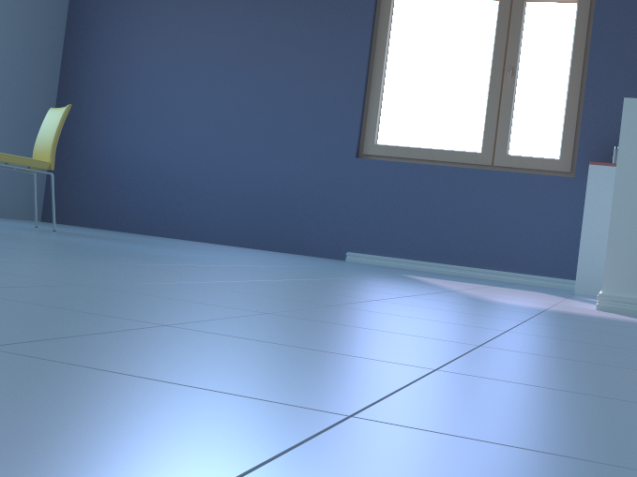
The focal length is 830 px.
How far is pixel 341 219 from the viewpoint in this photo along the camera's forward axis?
18.8ft

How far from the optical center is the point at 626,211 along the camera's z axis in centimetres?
302

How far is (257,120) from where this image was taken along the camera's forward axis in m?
5.97

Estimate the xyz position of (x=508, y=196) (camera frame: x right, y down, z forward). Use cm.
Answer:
(123, -27, 534)

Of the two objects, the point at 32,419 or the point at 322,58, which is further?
the point at 322,58

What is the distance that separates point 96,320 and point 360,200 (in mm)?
4590

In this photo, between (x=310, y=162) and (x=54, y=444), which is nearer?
(x=54, y=444)

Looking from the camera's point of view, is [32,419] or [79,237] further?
[79,237]

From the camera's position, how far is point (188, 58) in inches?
243

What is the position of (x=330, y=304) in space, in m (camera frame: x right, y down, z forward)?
(0.03, 0.15, 1.89)

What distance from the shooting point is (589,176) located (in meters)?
4.60

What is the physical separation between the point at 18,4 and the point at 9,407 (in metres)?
6.04

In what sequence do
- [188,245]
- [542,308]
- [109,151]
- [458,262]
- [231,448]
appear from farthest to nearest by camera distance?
[109,151] → [458,262] → [188,245] → [542,308] → [231,448]

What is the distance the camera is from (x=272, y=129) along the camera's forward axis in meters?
5.93

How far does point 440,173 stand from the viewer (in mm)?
5502

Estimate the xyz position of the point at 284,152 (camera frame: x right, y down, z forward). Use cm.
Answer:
(-24, -61, 589)

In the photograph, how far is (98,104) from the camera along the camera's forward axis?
643 centimetres

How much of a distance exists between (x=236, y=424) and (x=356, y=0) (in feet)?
17.8

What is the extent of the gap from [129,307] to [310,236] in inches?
176

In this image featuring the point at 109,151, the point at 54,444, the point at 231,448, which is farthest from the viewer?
the point at 109,151

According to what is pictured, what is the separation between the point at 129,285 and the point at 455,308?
2.90ft

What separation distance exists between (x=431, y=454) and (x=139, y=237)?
16.3ft

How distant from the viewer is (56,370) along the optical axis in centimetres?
77
